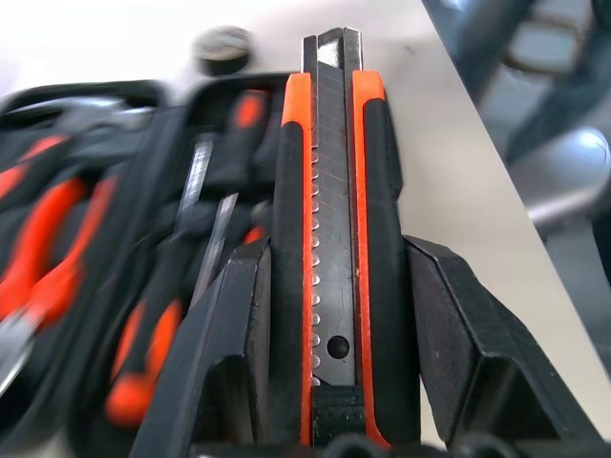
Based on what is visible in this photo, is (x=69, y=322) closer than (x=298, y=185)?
No

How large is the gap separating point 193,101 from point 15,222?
12.3 centimetres

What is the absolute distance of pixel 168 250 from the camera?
194mm

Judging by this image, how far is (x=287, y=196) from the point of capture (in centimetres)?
9.7

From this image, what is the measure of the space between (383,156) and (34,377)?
0.560 feet

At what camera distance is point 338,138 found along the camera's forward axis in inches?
4.24

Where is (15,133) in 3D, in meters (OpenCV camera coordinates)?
(-0.196, -0.067, 0.254)

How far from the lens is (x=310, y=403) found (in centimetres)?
7.5

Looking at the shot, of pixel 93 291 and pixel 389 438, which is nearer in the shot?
pixel 389 438

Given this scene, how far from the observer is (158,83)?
10.22 inches

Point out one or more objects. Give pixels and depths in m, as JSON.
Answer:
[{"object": "orange-black utility knife", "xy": [334, 239], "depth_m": 0.093}, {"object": "small black tape roll", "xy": [221, 43], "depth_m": 0.282}]

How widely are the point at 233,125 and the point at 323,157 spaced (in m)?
0.15

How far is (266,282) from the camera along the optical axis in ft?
0.27

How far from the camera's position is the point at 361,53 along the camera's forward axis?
0.12 meters

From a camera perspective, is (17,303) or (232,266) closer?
(232,266)

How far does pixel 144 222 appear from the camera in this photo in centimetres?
20.6

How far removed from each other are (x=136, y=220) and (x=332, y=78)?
13.6cm

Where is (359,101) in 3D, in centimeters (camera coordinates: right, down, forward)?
(1.6, -3.8, 11.1)
